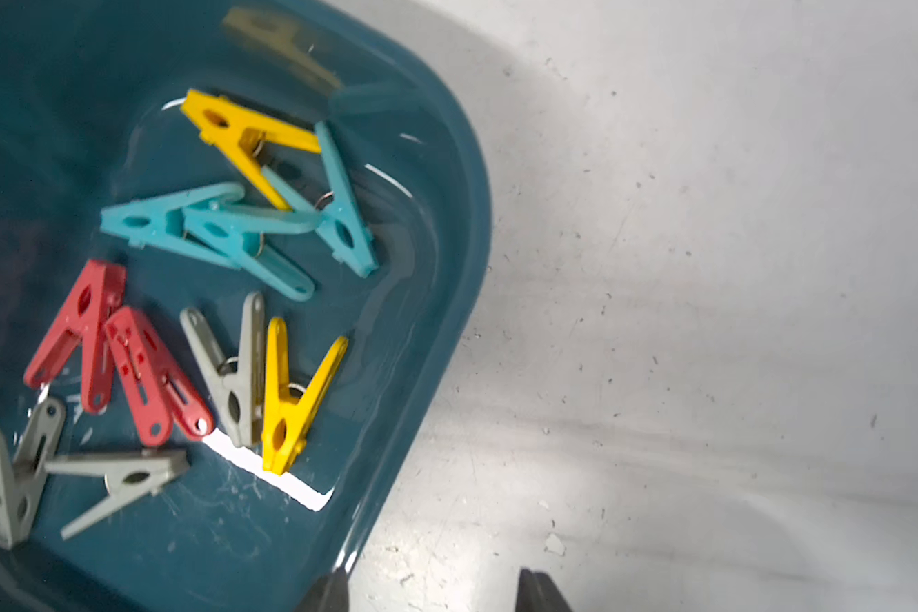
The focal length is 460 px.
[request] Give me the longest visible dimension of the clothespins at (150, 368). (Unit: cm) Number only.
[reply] 4.6
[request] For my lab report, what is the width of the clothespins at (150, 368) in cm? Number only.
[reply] 2.2
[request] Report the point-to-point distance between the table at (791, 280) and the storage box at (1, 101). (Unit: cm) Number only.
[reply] 27.7
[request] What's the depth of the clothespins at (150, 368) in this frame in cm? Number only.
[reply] 17.9
